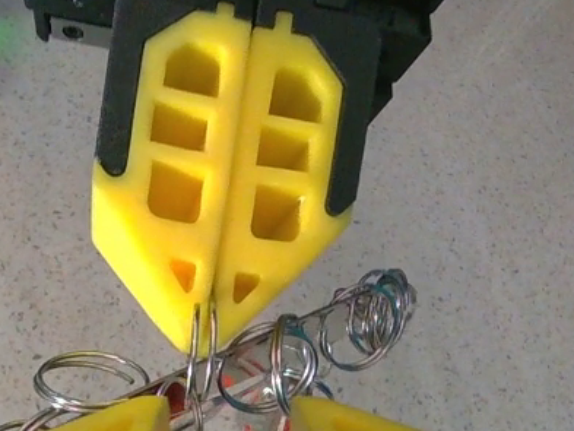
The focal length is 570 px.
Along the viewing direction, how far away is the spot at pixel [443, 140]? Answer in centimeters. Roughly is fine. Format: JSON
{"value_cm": 55}
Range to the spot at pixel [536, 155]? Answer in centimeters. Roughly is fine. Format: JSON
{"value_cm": 59}
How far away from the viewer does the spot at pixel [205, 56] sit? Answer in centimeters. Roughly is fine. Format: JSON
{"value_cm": 11}
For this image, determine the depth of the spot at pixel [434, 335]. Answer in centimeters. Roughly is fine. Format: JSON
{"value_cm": 43}
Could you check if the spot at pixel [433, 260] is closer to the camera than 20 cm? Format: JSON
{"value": false}
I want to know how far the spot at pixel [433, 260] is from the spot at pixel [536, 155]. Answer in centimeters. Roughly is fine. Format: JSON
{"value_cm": 20}
